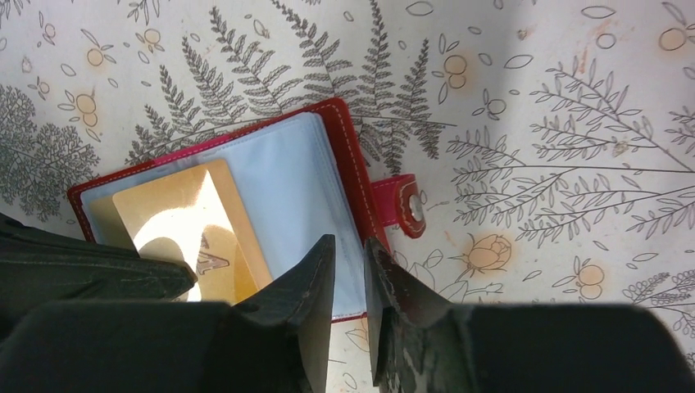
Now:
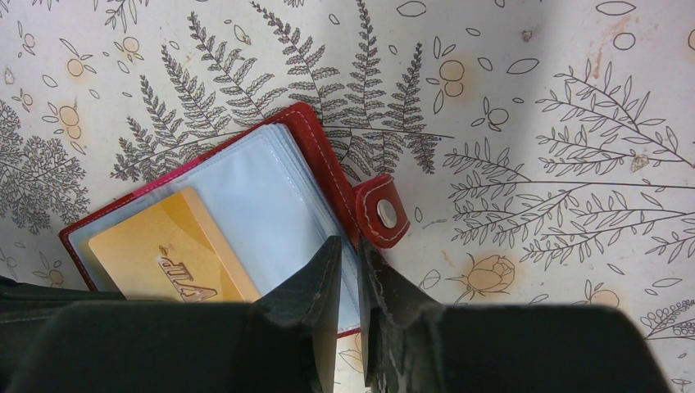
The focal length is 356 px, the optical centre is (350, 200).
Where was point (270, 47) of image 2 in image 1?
[288, 41]
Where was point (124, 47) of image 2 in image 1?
[146, 38]
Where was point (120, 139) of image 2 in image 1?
[137, 126]
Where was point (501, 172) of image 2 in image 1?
[499, 157]
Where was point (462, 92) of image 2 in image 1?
[464, 85]
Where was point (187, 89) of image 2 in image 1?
[205, 79]
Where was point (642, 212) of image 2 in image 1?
[623, 193]
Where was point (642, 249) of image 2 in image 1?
[623, 227]
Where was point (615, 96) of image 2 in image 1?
[598, 89]
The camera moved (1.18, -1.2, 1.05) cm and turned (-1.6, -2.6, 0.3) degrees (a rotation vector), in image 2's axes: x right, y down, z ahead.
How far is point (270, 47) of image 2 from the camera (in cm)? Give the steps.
Match in image 1: (288, 41)
Lens distortion: small
Corrected for the turn = (288, 41) rotated by (1.6, 2.6, -0.3) degrees = (303, 30)
Shift in x = 303 - 270 = 33 px
Pixels from centre = 303 - 350 = -47 px
Depth = (focal length * move right - pixels from centre * move ahead) / shift = (356 * 1.18 - (-47) * 1.05) / 33 = (420.08 - (-49.35)) / 33 = 469.43 / 33 = 14.2 cm
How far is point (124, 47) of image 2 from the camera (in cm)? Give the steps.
Match in image 1: (146, 38)
Lens distortion: small
Corrected for the turn = (146, 38) rotated by (1.6, 2.6, -0.3) degrees = (164, 31)
Shift in x = 164 - 124 = 40 px
Pixels from centre = 164 - 350 = -186 px
Depth = (focal length * move right - pixels from centre * move ahead) / shift = (356 * 1.18 - (-186) * 1.05) / 40 = (420.08 - (-195.3)) / 40 = 615.38 / 40 = 15.4 cm
